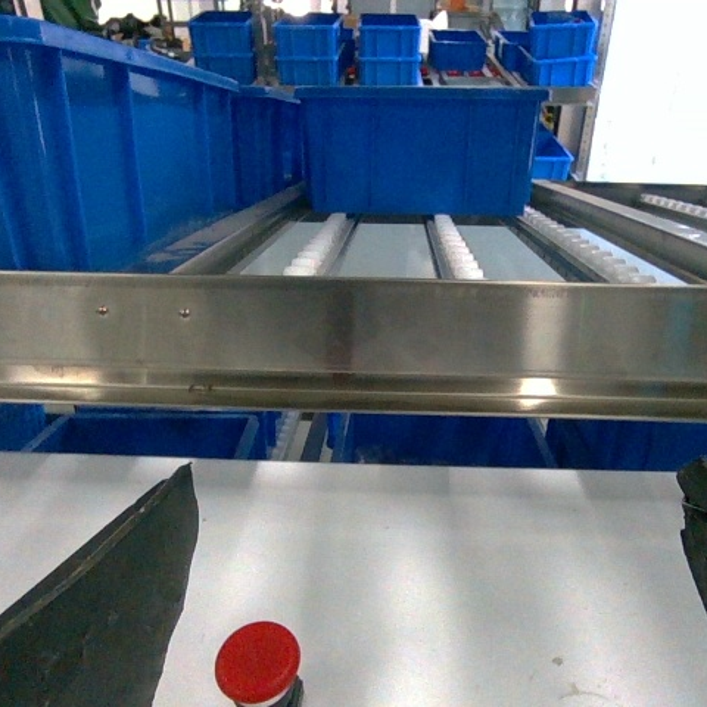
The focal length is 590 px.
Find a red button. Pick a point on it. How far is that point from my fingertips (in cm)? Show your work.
Where the fingertips would meet: pixel (430, 499), depth ≈ 10.0 cm
Red button: pixel (258, 665), depth ≈ 25.5 cm
Forward = object depth - fingertip depth = 25.5 - 10.0 = 15.5 cm
Right of the fingertips ≈ -6.1 cm
Down from the fingertips ≈ 10.8 cm
Total distance = √(forward² + right² + down²) = √(15.5² + (-6.1)² + 10.8²) = 19.9 cm
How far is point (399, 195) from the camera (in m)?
0.872
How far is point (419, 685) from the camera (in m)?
0.331
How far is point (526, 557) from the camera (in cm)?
41.1
